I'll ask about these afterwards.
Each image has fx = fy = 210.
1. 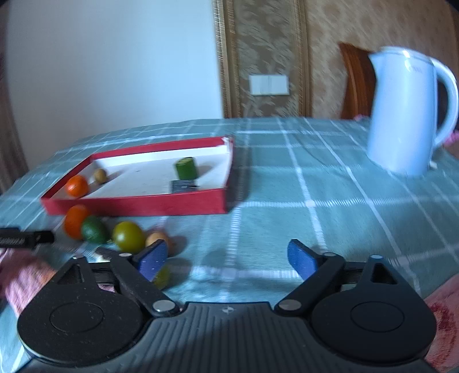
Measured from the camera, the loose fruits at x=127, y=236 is 0.188 m away.
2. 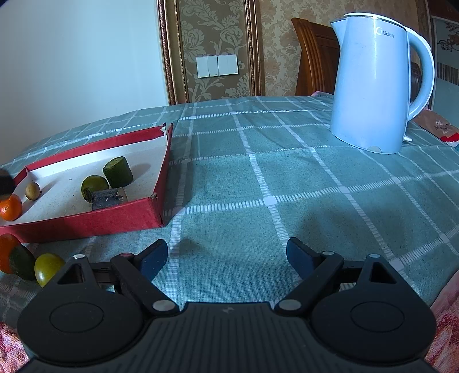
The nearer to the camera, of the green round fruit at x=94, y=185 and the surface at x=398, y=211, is the surface at x=398, y=211.
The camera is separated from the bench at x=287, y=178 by 0.237 m.
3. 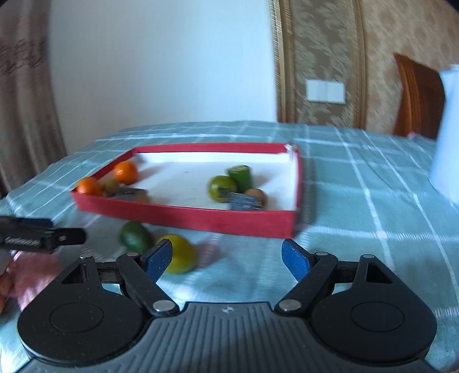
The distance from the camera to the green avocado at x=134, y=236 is 0.188 m.
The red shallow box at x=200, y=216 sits 0.207 m from the camera.
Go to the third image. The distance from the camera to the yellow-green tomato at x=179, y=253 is 0.163 m.
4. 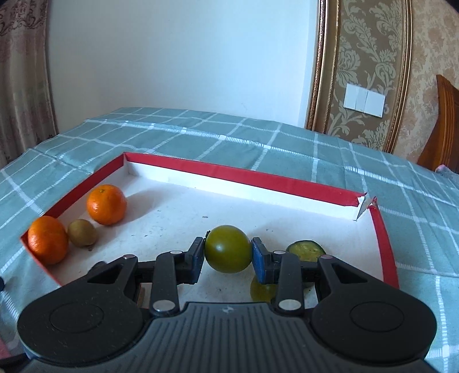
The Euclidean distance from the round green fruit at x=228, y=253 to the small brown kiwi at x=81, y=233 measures 0.138 m.
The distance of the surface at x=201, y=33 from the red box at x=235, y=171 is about 0.673 m.
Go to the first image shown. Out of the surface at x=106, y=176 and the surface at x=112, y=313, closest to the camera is the surface at x=112, y=313.
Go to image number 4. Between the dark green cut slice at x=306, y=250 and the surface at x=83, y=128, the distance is 0.605 m.
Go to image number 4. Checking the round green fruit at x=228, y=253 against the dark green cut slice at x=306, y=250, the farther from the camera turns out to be the dark green cut slice.
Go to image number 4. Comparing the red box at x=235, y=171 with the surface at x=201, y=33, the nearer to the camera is the red box at x=235, y=171.
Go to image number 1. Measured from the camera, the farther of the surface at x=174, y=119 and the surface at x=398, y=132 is the surface at x=174, y=119.
